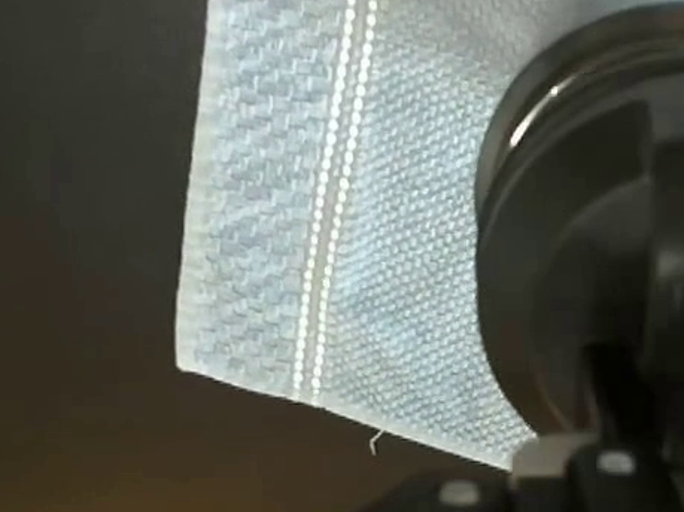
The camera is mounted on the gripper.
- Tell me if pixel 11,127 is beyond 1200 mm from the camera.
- No.
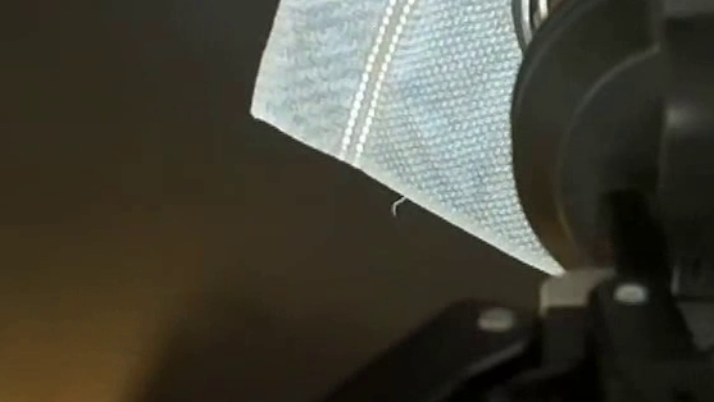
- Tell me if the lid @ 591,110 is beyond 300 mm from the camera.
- No.
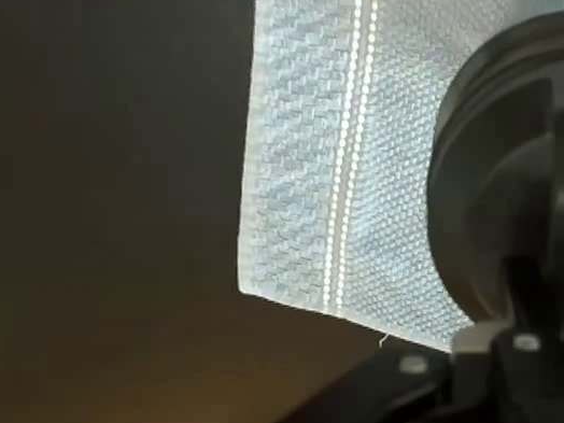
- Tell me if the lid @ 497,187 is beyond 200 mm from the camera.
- No.
